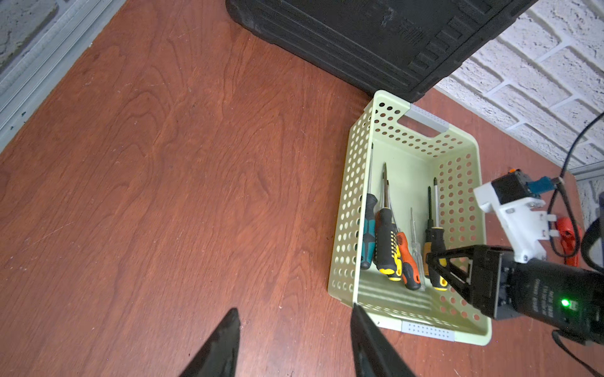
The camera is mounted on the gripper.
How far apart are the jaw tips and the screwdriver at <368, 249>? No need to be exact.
Approximately 23 centimeters.
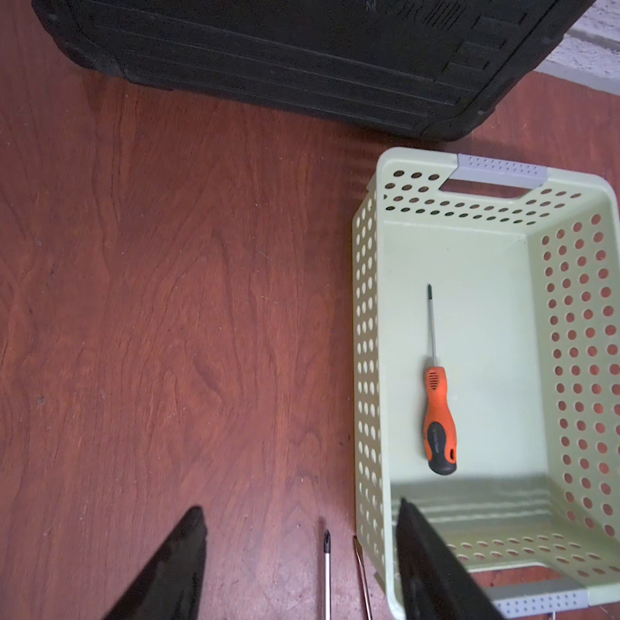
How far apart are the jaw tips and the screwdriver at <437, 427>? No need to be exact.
Approximately 23 centimeters.
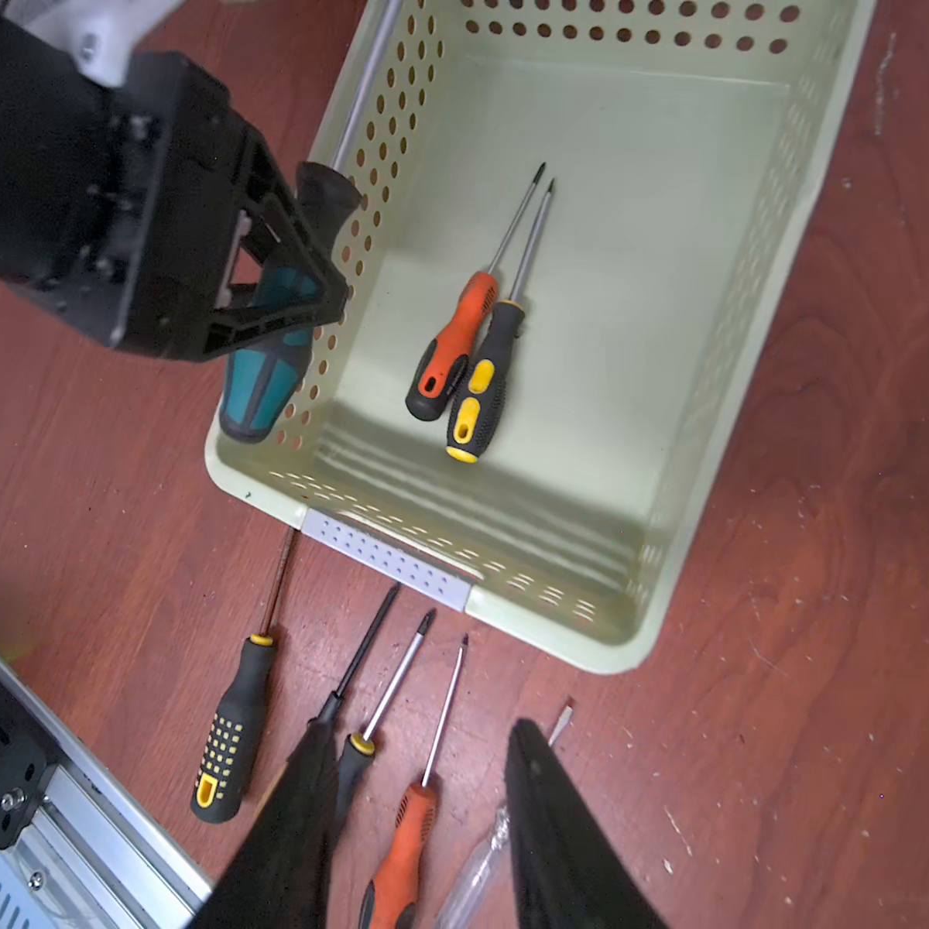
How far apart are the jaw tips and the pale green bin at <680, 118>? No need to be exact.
Approximately 32 centimeters.
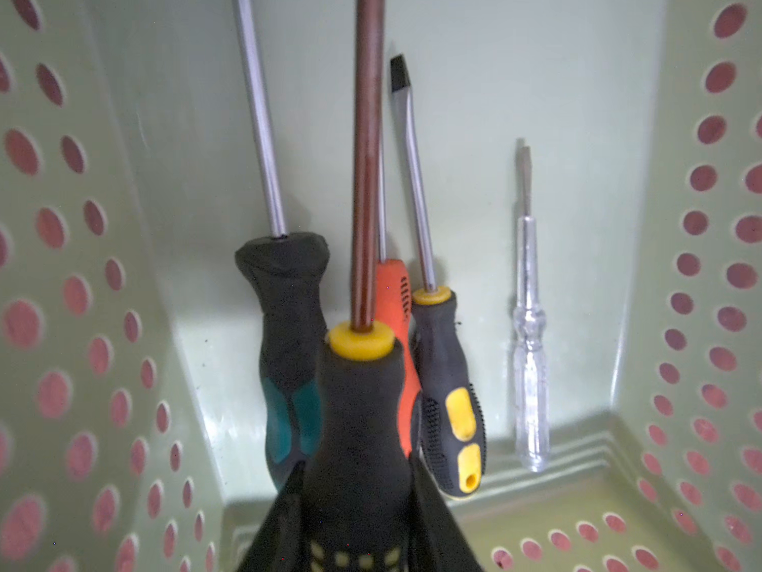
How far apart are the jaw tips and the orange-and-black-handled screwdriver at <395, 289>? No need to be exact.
Approximately 5 centimeters.
